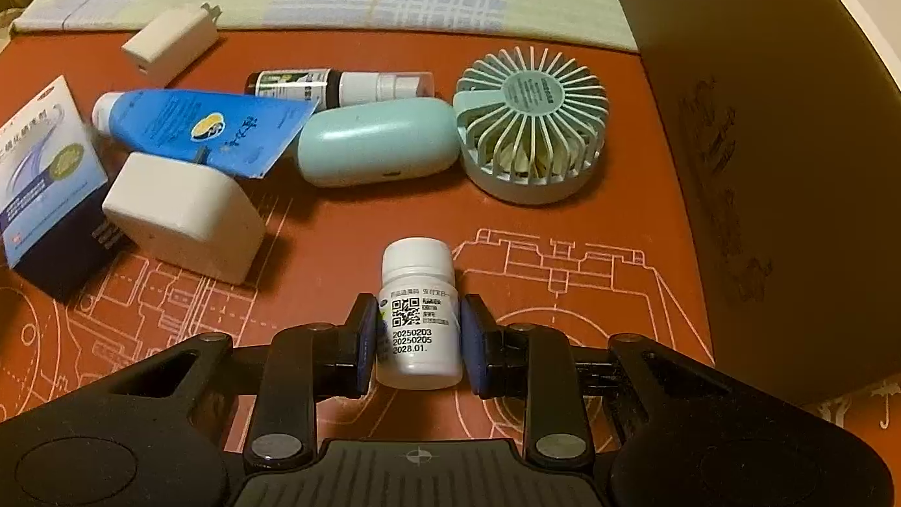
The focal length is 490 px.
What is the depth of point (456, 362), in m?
0.122
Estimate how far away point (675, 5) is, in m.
0.176
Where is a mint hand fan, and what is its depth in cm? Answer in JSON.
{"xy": [485, 137], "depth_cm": 17.7}
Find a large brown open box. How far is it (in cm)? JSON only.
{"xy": [744, 79], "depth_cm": 12.7}
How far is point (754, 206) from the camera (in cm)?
12.6
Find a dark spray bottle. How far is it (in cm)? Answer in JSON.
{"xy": [342, 86], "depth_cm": 21.5}
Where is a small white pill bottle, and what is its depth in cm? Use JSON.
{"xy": [420, 316], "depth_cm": 12.7}
